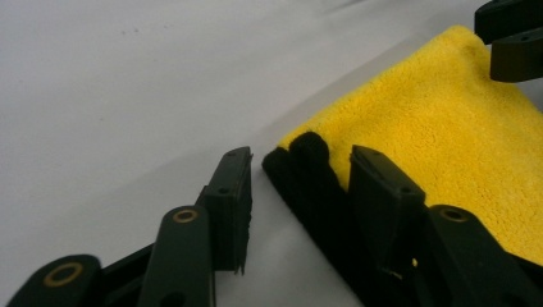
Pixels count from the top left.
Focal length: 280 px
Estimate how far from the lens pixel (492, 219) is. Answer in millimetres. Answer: 122 mm
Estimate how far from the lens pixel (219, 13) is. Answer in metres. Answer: 0.162 m
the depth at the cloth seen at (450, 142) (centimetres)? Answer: 14.6 cm
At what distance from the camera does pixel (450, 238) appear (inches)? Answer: 2.4 in
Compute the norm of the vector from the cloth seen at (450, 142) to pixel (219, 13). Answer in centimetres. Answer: 14.7 cm
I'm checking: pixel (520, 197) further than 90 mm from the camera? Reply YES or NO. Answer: YES
